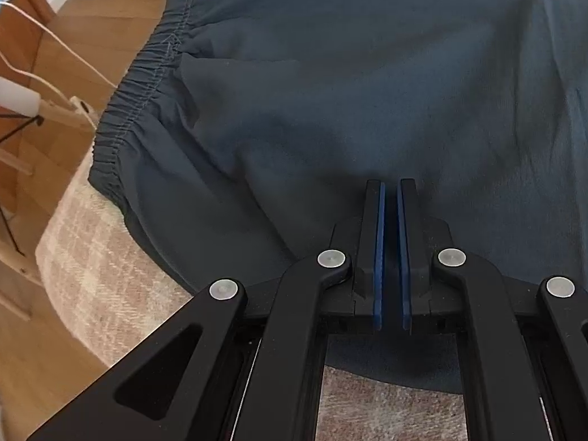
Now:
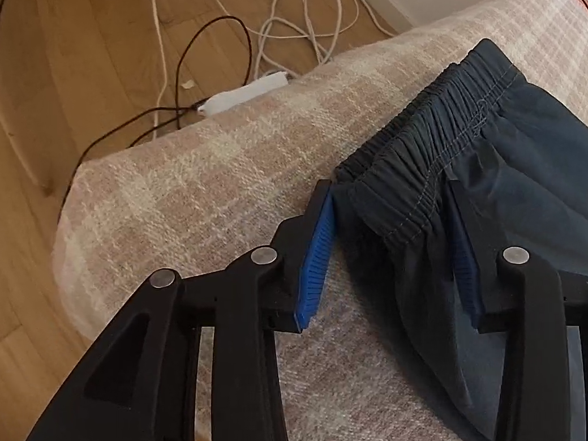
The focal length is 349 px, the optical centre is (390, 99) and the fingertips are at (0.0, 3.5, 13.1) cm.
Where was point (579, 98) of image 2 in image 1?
out of view
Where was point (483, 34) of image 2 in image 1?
out of view
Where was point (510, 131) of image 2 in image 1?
[203, 31]
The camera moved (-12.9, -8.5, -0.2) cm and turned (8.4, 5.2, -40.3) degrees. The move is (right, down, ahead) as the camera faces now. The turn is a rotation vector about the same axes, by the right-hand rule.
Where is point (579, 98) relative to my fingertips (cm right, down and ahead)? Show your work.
In image 1: out of view, so can't triangulate
Depth by eye ≈ 25.9 cm
Right of the camera ≈ 15.7 cm
Down from the camera ≈ 0.0 cm
Offset = (right, down, depth) − fingertips = (15.7, 0.0, 25.9) − (0.0, 3.5, 13.1) = (15.7, -3.5, 12.8) cm
Between the fingers? no
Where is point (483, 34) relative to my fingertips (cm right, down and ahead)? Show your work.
In image 1: out of view, so can't triangulate
Depth by eye ≈ 23.9 cm
Right of the camera ≈ 6.6 cm
Down from the camera ≈ -4.6 cm
Offset = (right, down, depth) − fingertips = (6.6, -4.6, 23.9) − (0.0, 3.5, 13.1) = (6.6, -8.1, 10.8) cm
Between the fingers? no
